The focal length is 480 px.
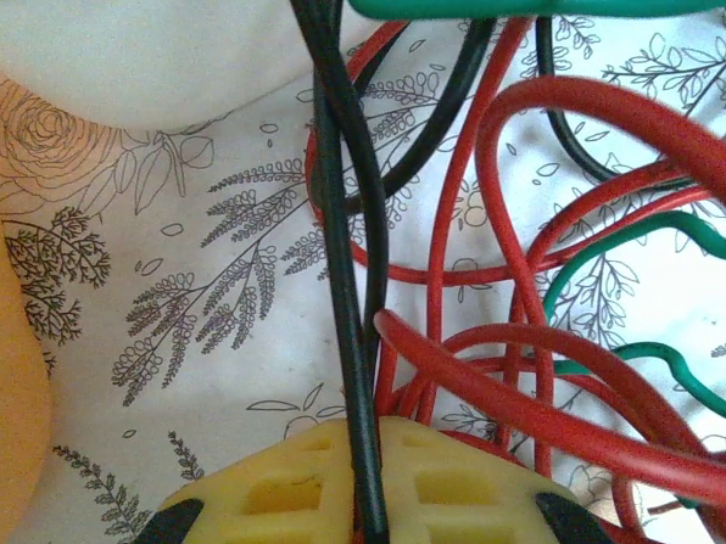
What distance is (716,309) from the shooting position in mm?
103

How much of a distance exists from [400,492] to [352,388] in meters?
0.016

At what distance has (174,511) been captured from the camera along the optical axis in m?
0.062

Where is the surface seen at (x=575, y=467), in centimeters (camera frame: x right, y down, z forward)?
(4.5, 4.2, 10.0)

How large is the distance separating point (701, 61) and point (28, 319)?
0.570ft

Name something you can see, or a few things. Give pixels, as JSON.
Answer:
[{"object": "black cable", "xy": [342, 257]}]

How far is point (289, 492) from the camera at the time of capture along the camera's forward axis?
0.073 meters

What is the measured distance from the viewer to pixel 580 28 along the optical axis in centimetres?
11.5

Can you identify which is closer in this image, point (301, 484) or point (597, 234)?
point (301, 484)

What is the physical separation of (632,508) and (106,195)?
0.135 m

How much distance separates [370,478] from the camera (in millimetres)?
62

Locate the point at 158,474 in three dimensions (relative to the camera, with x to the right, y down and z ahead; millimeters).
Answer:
(-47, 46, 107)

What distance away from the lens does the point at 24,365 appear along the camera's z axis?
0.100m

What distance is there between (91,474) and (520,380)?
100mm

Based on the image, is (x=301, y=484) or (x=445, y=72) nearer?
(x=301, y=484)

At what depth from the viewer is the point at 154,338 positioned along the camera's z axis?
0.112 metres

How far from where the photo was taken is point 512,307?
4.12 inches
